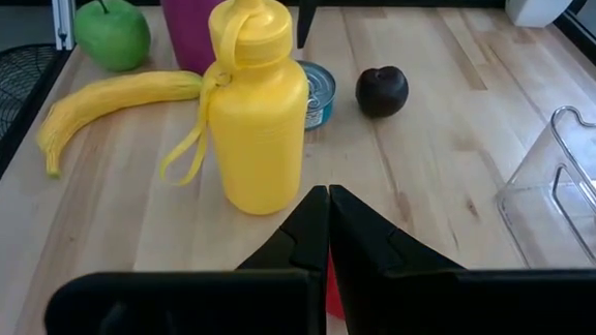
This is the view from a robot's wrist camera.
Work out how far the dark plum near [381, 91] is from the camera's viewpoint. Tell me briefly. About 0.357 m.
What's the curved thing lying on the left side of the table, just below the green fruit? A banana
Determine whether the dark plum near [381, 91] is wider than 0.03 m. Yes
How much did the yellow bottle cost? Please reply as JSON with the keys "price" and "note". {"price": null, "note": "The photo can't show what the yellow bottle cost."}
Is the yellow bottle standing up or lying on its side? The yellow bottle is standing upright.
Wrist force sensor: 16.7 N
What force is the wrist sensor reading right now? 16.7 N
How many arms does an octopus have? Eight arms
